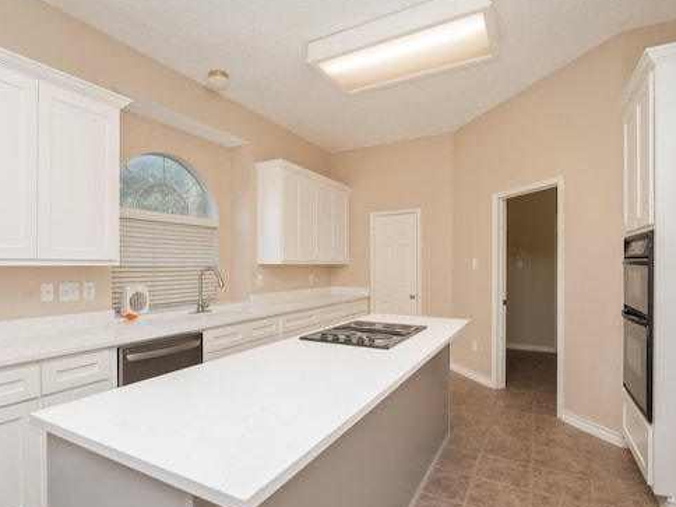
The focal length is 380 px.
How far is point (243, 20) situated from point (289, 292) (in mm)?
2853

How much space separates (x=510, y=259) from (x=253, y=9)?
501 centimetres

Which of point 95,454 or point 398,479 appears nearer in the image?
point 95,454

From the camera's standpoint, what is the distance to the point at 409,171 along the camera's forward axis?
16.5 ft

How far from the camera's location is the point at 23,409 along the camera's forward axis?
1711 mm

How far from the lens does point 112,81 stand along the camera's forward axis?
2.70 metres

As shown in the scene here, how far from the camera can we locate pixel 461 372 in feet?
14.8

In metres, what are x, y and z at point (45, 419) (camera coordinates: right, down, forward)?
(-0.83, 0.47, 1.04)

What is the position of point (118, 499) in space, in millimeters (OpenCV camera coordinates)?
(-549, 614, 914)

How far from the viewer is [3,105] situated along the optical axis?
190 centimetres

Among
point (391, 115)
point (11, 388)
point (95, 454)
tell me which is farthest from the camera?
point (391, 115)

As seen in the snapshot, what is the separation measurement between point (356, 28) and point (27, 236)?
2.36 m

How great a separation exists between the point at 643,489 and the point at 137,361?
3058mm

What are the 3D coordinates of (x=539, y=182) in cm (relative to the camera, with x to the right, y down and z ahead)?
(181, -64, 347)

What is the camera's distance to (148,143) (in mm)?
3213

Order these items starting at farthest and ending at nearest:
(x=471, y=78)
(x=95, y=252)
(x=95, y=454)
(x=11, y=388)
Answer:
(x=471, y=78) > (x=95, y=252) > (x=11, y=388) > (x=95, y=454)

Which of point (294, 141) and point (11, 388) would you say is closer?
point (11, 388)

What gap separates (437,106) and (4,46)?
3.47 meters

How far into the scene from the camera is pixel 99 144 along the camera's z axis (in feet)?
7.63

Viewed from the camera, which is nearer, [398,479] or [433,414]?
[398,479]

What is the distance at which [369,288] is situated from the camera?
5.22 meters

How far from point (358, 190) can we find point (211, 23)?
3.09m

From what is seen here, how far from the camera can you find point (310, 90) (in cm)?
362
